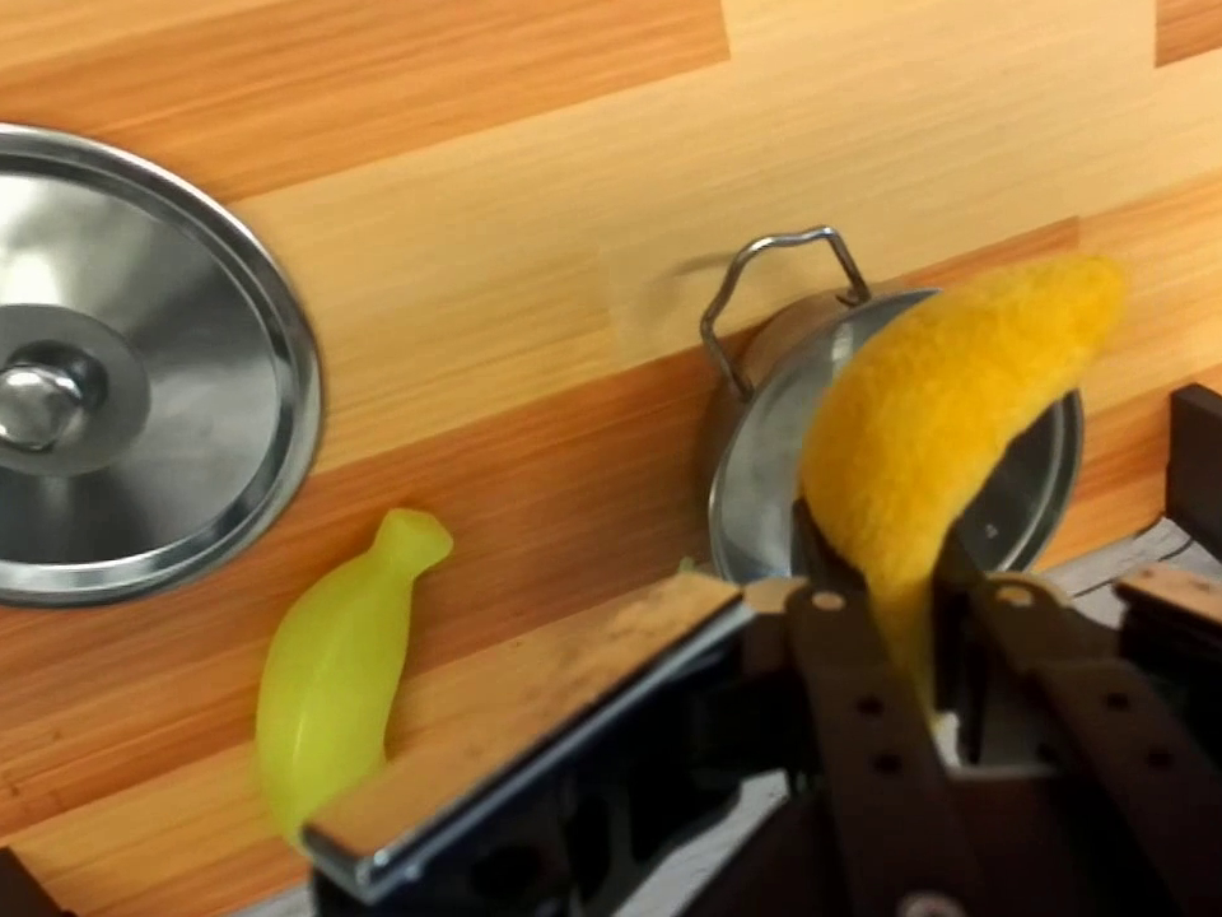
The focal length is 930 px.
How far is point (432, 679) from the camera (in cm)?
24.4
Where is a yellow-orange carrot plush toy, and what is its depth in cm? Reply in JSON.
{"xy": [924, 422], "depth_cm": 14.9}
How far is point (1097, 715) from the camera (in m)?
0.098
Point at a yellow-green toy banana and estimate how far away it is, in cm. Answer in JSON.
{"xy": [332, 674], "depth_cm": 20.7}
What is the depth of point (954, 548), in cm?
15.0
